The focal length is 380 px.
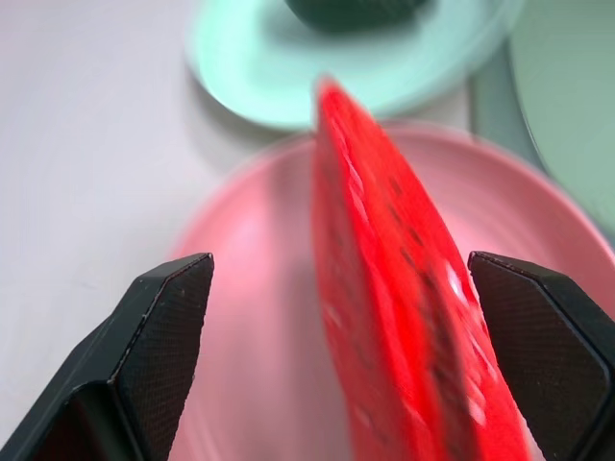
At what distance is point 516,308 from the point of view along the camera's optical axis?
80mm

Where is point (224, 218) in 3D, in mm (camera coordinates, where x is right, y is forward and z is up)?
(-44, 199, 7)

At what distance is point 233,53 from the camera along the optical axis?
248mm

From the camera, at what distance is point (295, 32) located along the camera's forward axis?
9.55 inches

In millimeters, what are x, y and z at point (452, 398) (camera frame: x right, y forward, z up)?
(33, 87, -39)

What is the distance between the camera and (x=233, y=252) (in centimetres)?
19.7

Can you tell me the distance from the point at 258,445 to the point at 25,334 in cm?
16.2

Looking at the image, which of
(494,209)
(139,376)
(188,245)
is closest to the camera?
(139,376)

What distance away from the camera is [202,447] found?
0.164 m

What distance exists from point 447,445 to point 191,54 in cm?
27.8

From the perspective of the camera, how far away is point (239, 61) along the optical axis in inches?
9.58

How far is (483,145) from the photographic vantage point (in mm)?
164

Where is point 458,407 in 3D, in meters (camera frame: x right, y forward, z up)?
(0.035, 0.086, -0.041)

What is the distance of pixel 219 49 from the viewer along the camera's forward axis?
0.822 ft

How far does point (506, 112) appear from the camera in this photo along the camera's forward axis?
182 mm

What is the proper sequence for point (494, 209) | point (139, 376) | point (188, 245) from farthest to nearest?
point (188, 245), point (494, 209), point (139, 376)

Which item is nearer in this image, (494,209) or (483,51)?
(494,209)

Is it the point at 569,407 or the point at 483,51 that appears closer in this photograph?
the point at 569,407

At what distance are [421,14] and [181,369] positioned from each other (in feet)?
0.734

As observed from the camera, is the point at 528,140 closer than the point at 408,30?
Yes

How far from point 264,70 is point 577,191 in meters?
0.181

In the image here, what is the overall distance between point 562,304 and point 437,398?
35 millimetres

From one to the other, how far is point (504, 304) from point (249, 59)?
220 mm
